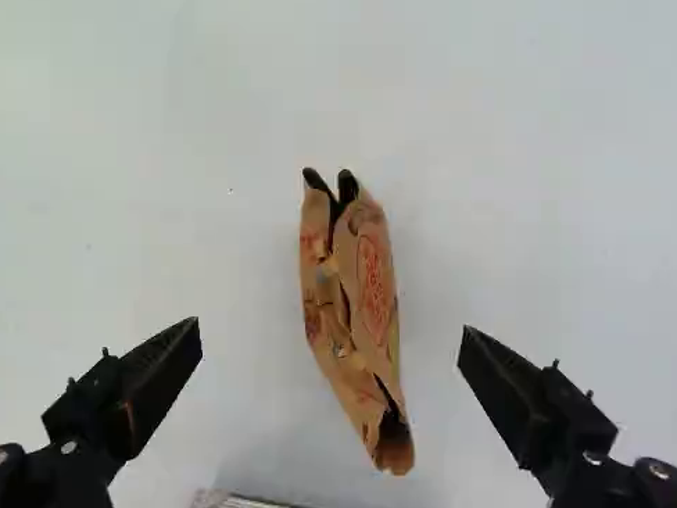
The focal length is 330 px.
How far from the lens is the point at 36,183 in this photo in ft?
2.445

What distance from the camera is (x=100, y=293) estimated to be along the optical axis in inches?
29.08

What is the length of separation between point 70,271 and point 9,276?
0.488 ft

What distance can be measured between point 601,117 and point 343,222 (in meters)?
0.777

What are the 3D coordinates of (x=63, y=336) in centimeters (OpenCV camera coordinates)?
(-63.2, 18.9, 73.2)

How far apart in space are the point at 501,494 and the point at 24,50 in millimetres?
1530

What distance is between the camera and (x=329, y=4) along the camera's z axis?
78.5 cm

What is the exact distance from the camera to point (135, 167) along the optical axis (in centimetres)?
75.4

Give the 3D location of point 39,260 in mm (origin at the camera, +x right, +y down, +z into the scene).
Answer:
(-692, 14, 738)

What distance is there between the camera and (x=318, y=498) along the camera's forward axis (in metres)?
0.734

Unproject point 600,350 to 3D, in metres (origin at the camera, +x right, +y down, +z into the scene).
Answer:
(0.604, 0.223, 0.774)

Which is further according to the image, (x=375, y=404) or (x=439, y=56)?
(x=439, y=56)

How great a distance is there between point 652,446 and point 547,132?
0.773 m

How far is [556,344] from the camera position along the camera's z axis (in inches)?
30.37

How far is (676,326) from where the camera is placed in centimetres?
78.3

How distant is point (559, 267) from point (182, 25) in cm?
104.9

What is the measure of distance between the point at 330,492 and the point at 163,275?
2.036 ft

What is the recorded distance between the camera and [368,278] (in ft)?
1.750

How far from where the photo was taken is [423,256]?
77.1 centimetres
